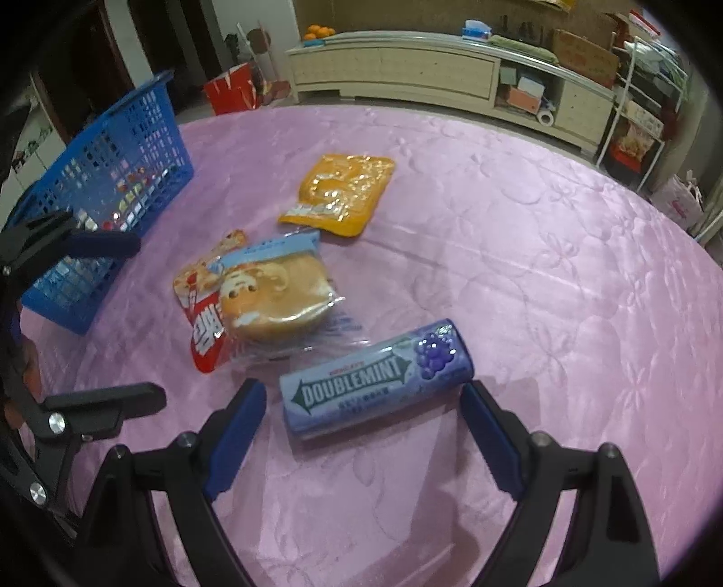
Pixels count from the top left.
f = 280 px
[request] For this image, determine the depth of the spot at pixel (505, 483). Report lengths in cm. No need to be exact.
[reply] Approx. 6 centimetres.
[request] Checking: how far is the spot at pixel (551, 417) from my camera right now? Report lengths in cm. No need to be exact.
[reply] Approx. 10 centimetres.
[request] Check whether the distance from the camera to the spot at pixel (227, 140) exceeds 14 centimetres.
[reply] Yes.
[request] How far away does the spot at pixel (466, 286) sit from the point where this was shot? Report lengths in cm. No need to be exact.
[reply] Approx. 14 centimetres.
